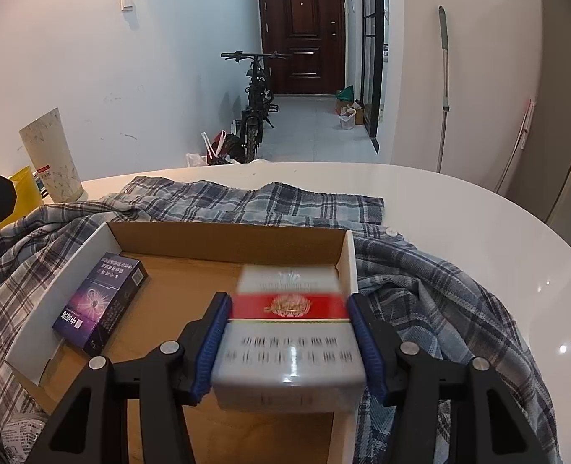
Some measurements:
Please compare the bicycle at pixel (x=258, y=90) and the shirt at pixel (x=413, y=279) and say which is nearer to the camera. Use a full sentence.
Depth-wise, of the bicycle at pixel (x=258, y=90) and the shirt at pixel (x=413, y=279), the nearer is the shirt.
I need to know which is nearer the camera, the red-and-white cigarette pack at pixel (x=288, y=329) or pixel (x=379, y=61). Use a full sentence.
Looking at the red-and-white cigarette pack at pixel (x=288, y=329) and pixel (x=379, y=61), the camera sits closer to the red-and-white cigarette pack at pixel (x=288, y=329).
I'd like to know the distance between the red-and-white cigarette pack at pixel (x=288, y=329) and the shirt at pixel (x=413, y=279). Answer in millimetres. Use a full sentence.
A string stretched from the red-and-white cigarette pack at pixel (x=288, y=329) to the shirt at pixel (x=413, y=279) would measure 122 mm.
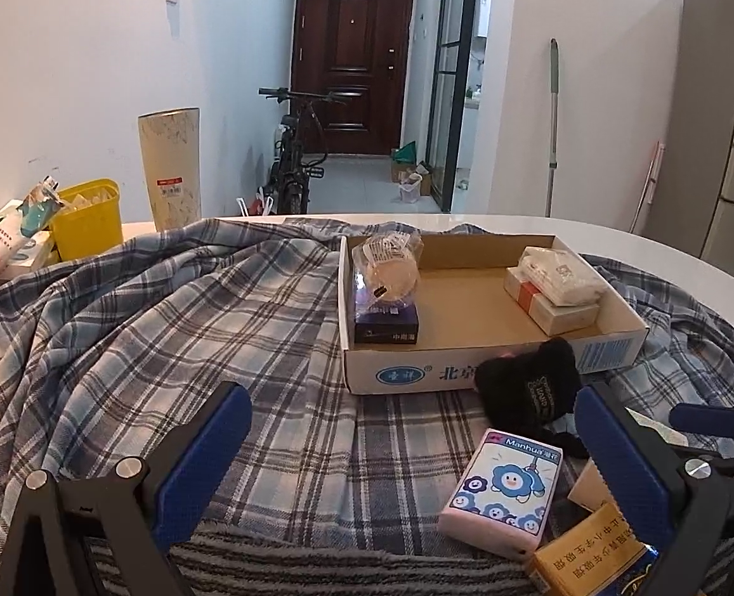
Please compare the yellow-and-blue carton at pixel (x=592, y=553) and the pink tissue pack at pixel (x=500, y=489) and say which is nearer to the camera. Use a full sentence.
Depth-wise, of the yellow-and-blue carton at pixel (x=592, y=553) and the pink tissue pack at pixel (x=500, y=489), the nearer is the yellow-and-blue carton.
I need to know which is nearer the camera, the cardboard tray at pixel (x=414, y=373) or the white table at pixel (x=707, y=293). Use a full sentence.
Looking at the cardboard tray at pixel (x=414, y=373) and the white table at pixel (x=707, y=293), the camera sits closer to the cardboard tray.
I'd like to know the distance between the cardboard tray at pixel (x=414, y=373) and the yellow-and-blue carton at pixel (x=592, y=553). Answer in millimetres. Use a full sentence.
A string stretched from the cardboard tray at pixel (x=414, y=373) to the yellow-and-blue carton at pixel (x=592, y=553) would measure 159 mm.
